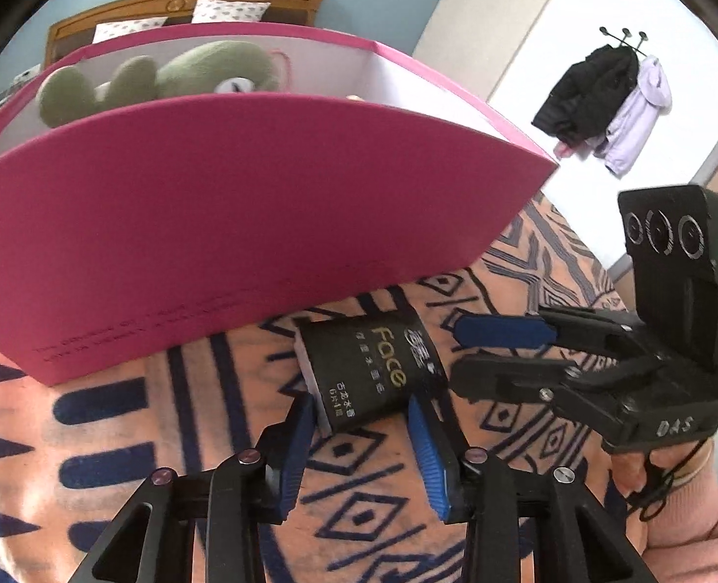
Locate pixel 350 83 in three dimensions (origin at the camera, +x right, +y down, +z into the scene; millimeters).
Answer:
(-10, -228, 271)

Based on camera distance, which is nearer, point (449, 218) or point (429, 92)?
point (449, 218)

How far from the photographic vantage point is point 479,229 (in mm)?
170

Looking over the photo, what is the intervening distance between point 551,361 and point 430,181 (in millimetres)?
84

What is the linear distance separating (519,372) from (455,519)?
0.206 ft

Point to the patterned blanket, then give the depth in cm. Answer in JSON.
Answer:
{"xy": [115, 442], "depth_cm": 8.1}

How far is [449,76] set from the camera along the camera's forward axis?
1.584 metres

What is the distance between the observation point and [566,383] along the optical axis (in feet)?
0.284

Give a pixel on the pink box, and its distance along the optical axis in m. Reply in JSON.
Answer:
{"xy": [214, 222], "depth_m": 0.077}

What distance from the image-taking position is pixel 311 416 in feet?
0.340

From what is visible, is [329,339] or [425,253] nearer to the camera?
[329,339]

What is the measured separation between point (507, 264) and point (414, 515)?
218 mm

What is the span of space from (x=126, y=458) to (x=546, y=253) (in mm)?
398

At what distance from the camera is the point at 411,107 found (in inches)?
9.11

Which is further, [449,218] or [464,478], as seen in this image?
[449,218]

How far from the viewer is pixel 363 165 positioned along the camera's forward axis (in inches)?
3.44

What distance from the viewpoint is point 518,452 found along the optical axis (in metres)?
0.140

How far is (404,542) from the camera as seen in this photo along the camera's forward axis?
96 mm

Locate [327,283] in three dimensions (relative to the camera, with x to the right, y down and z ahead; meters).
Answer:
(-0.015, -0.004, 0.141)
